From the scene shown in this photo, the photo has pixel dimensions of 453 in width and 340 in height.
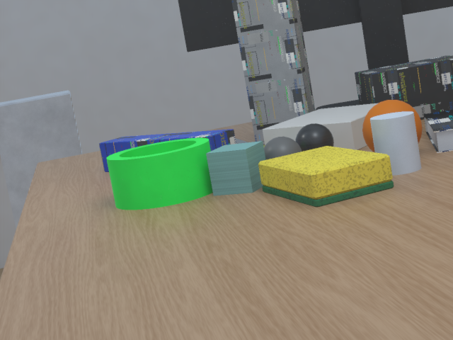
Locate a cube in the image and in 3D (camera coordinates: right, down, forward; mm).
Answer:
(236, 168), at (9, -2, 816)

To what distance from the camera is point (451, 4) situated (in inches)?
48.84

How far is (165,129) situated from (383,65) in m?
2.88

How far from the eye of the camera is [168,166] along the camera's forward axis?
0.82 meters

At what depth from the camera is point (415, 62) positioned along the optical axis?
44.66 inches

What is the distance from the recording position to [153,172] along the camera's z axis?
2.681ft

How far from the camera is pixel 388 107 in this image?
84.1cm

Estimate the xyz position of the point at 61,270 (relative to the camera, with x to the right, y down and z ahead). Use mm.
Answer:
(-120, 73, 645)

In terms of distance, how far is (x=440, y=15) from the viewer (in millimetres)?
4742

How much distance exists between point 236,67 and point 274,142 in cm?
339.8

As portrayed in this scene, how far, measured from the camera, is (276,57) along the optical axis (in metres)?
1.09

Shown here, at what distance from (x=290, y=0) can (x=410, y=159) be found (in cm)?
36.5

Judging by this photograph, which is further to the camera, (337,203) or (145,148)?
(145,148)

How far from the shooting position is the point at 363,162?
2.352 ft

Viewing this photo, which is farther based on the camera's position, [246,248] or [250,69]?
[250,69]

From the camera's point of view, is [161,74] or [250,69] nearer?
[250,69]

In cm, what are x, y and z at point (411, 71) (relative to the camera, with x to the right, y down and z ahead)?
(22.5, -12.0, 108.4)

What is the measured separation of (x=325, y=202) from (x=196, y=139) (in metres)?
0.22
